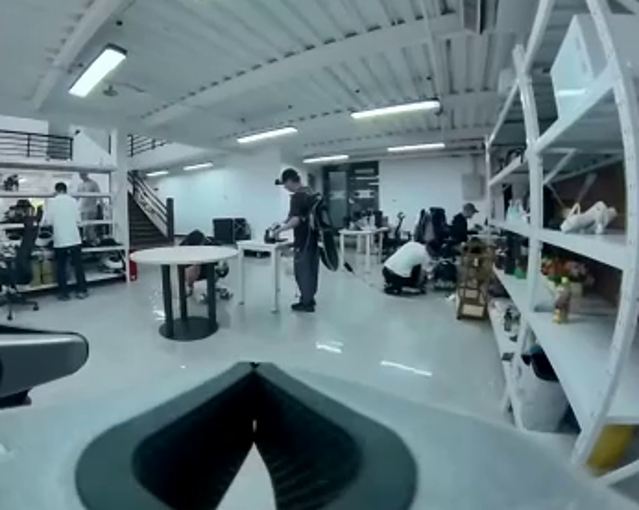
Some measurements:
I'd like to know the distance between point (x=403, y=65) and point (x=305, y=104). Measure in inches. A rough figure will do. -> 66 inches
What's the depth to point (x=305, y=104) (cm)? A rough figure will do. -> 410 centimetres
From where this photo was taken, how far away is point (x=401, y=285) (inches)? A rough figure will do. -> 150 inches
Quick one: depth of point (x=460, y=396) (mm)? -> 1613 millimetres
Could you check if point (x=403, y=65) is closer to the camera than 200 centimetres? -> no
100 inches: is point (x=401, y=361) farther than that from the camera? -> no
